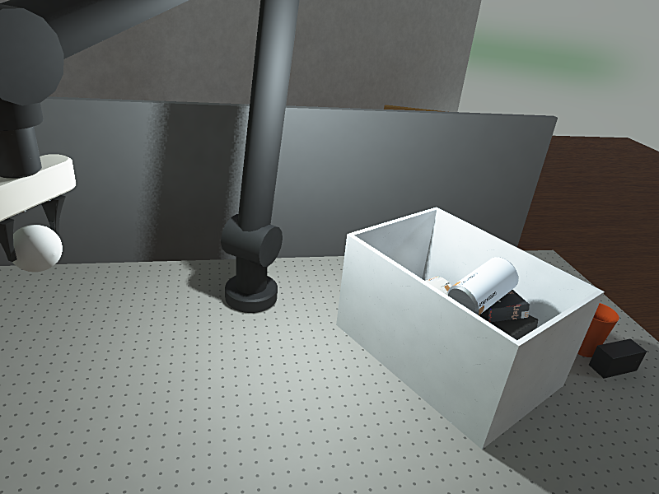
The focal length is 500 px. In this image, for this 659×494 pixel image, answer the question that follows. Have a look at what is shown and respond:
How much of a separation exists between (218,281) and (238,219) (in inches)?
8.37

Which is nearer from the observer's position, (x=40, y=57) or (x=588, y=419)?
(x=40, y=57)

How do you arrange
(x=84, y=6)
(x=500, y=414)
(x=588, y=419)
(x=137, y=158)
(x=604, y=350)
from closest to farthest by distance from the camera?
1. (x=84, y=6)
2. (x=500, y=414)
3. (x=588, y=419)
4. (x=604, y=350)
5. (x=137, y=158)

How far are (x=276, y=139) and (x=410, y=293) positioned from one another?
384mm

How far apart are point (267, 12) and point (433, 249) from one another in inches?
23.56

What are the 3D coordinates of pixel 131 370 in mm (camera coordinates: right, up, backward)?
(-357, -222, -901)

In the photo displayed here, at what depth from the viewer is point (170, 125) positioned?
1.235 m

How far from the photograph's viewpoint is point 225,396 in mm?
867

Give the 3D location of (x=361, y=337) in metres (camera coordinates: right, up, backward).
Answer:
(0.064, -0.181, -1.006)

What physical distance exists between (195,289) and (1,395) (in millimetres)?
417

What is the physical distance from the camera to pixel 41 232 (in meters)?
0.586

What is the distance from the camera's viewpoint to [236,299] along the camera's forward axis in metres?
1.061

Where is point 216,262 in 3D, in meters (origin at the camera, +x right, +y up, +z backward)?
(-0.281, -0.038, -1.240)

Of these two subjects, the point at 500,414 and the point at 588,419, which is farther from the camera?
the point at 588,419

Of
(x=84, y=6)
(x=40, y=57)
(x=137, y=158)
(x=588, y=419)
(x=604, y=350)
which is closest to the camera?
(x=40, y=57)

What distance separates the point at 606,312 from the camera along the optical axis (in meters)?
1.041

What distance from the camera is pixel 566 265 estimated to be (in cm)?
138.5

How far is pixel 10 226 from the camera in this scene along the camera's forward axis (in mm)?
543

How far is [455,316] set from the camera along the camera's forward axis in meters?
0.791

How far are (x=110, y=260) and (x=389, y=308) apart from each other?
0.858m

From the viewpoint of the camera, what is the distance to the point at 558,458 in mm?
816

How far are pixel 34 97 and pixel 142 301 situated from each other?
64.9 cm

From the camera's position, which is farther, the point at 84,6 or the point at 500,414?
the point at 500,414
